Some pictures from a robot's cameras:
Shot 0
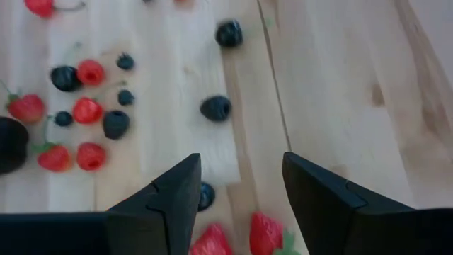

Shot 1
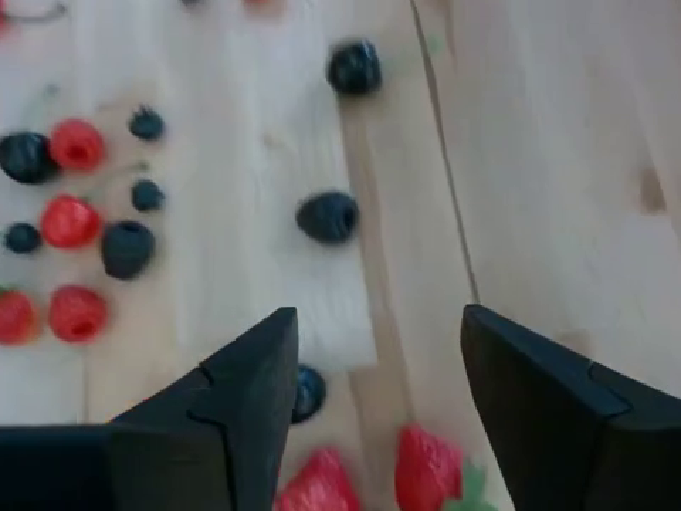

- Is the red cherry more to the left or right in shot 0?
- Left.
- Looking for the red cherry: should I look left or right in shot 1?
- Left.
